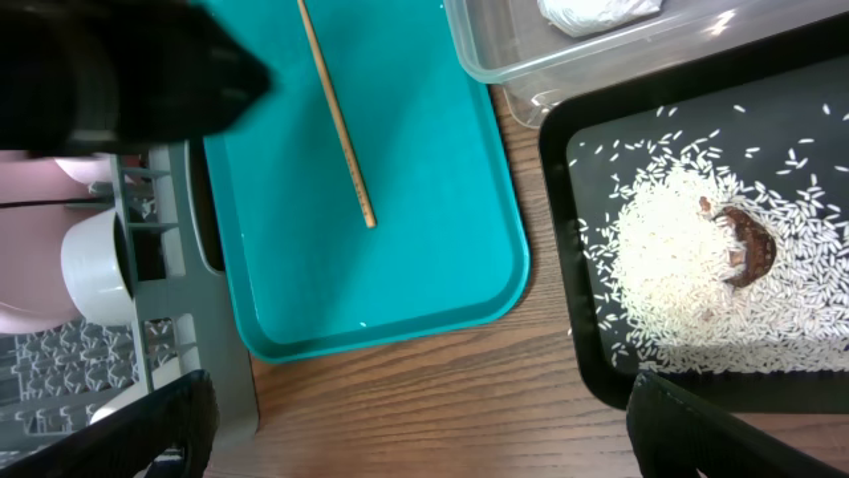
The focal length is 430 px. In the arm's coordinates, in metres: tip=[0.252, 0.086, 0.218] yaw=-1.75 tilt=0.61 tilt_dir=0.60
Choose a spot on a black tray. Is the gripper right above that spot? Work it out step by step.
Black tray: pixel (797, 392)
Spot straight below the gripper: (564, 288)
Error right in the picture ≈ 0.123 m
Error up in the picture ≈ -0.049 m
Picture right, in the arm's axes = (cos(yaw), sin(yaw)) = (cos(-1.75), sin(-1.75)) = (-0.178, -0.984)
Picture up, in the arm's axes = (-sin(yaw), cos(yaw)) = (0.984, -0.178)
Move = error right · picture right + error up · picture up = 0.123 · (-0.178, -0.984) + (-0.049) · (0.984, -0.178) = (-0.070, -0.112) m
Goal = tip + move = (0.252, 0.086) + (-0.070, -0.112) = (0.182, -0.026) m
Distance to move = √((-0.070)² + (-0.112)²) = 0.132 m
Lined up (within 0.02 m)? 0.132 ≥ 0.02, so no
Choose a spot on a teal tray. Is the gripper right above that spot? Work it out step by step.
Teal tray: pixel (342, 286)
Spot straight below the gripper: (564, 288)
Error right in the picture ≈ -0.193 m
Error up in the picture ≈ -0.011 m
Picture right, in the arm's axes = (cos(yaw), sin(yaw)) = (cos(-1.75), sin(-1.75)) = (-0.178, -0.984)
Picture up, in the arm's axes = (-sin(yaw), cos(yaw)) = (0.984, -0.178)
Move = error right · picture right + error up · picture up = -0.193 · (-0.178, -0.984) + (-0.011) · (0.984, -0.178) = (0.024, 0.192) m
Goal = tip + move = (0.252, 0.086) + (0.024, 0.192) = (0.276, 0.278) m
Distance to move = √(0.024² + 0.192²) = 0.193 m
Lined up (within 0.02 m)? 0.193 ≥ 0.02, so no
